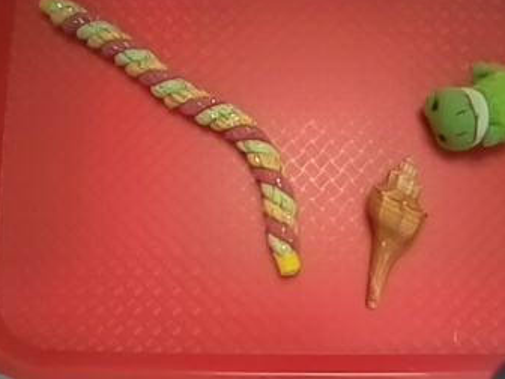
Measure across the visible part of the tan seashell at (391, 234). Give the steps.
Real size ~ 2.6 cm
Endpoints: (371, 234), (418, 234)
Size in the image = 418 - 371 = 47 px
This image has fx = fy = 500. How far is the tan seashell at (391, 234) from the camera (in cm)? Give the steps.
Depth = focal length * real size / size in the image = 500 * 2.6 / 47 = 27.7 cm
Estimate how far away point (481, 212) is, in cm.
29.6
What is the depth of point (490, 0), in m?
0.306
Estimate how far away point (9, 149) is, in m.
0.290
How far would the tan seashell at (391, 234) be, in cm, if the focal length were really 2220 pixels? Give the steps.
Depth = focal length * real size / size in the image = 2220 * 2.6 / 47 = 122.8 cm
